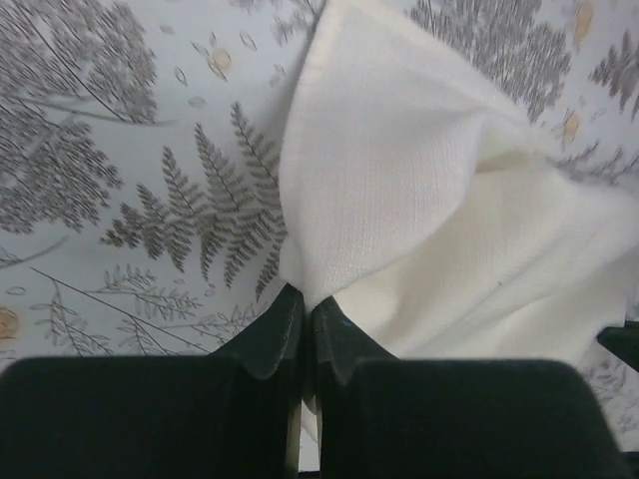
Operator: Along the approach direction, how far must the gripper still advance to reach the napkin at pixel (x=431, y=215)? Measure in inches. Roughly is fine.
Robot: About 1 in.
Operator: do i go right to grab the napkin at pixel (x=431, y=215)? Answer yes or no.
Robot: Yes.
